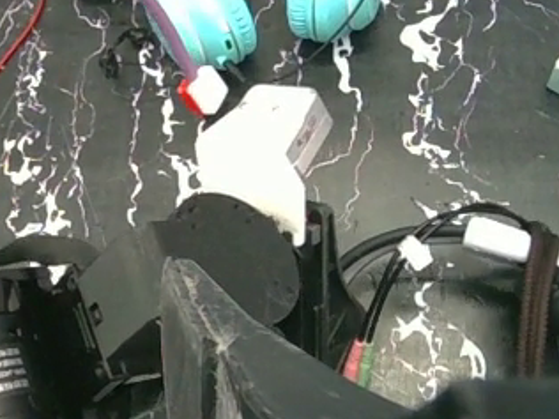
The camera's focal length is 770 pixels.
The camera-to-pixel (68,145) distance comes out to 56.7cm.
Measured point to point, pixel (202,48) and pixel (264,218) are 24.9cm apart.
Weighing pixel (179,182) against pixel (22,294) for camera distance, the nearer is pixel (22,294).
